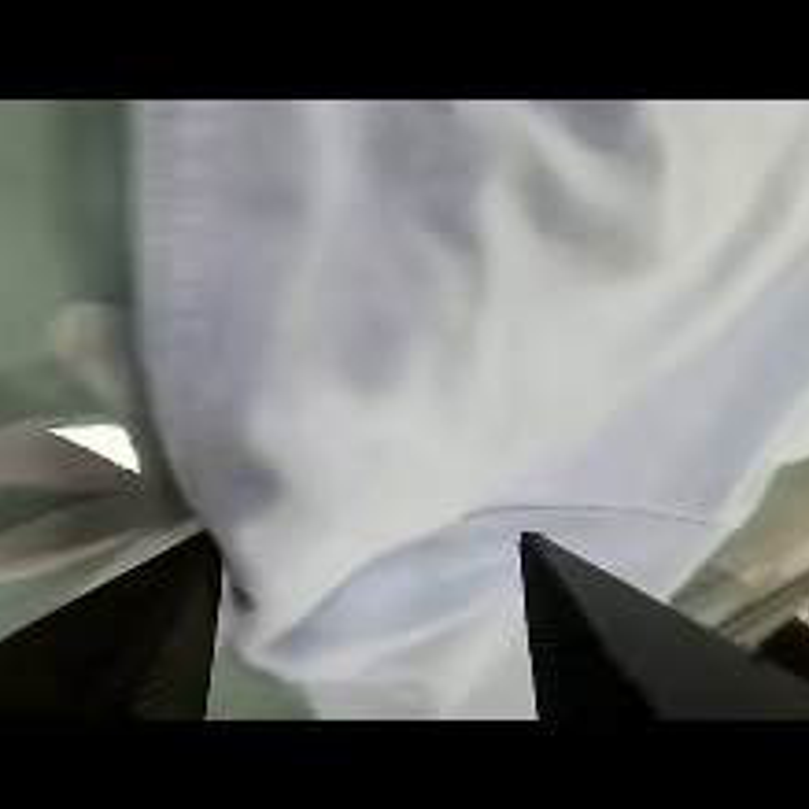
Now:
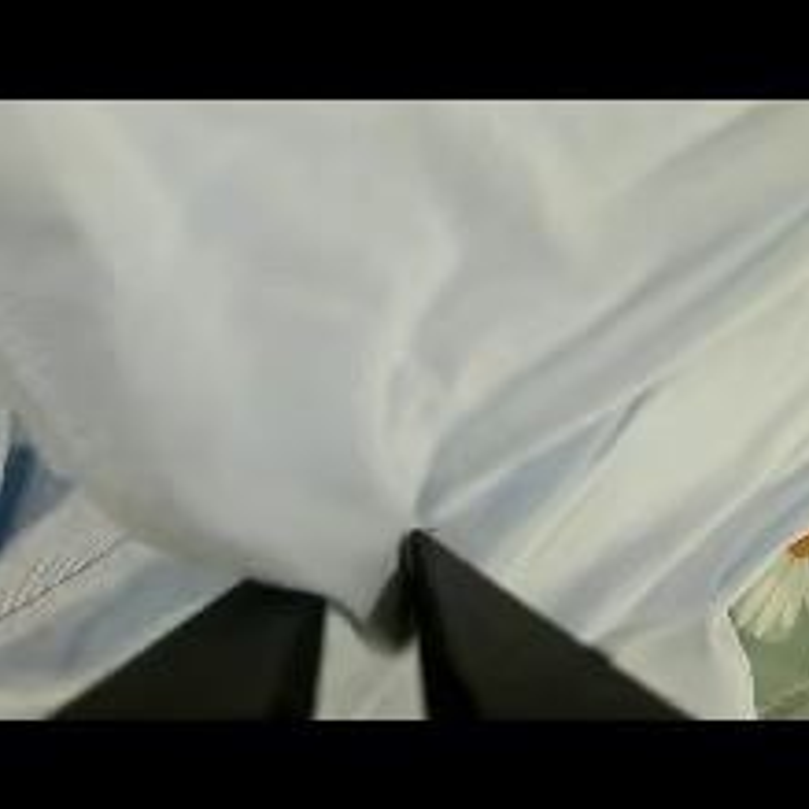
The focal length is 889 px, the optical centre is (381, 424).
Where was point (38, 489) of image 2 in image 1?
out of view
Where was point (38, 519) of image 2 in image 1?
out of view
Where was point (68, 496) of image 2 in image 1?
out of view
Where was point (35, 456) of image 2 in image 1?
out of view
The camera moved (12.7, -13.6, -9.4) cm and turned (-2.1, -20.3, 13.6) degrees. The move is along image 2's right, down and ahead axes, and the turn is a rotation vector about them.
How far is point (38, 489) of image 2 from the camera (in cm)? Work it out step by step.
In image 1: out of view, so can't triangulate
Depth: about 21.5 cm
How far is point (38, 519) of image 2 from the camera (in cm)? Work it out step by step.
In image 1: out of view, so can't triangulate
Depth: about 21.8 cm
